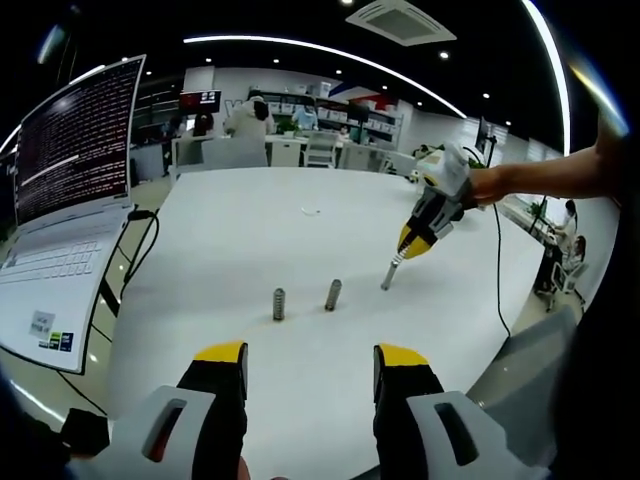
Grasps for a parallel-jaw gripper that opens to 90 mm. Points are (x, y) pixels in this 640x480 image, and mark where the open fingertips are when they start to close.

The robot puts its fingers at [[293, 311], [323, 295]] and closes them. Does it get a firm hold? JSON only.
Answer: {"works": false, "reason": "finger_hits_object"}

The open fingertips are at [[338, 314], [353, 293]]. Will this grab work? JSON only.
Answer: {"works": false, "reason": "misses"}

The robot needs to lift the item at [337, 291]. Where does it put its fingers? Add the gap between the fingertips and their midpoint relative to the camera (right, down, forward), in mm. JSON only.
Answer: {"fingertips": [[321, 294], [344, 300]], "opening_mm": 36, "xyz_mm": [28, 71, 311]}

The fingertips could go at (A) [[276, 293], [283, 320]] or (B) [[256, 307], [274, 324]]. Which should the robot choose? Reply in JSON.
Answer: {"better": "A", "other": "misses"}

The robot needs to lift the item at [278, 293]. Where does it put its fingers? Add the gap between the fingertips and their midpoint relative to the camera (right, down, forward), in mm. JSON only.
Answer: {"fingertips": [[271, 300], [286, 314]], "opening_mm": 32, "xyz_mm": [-49, 79, 281]}

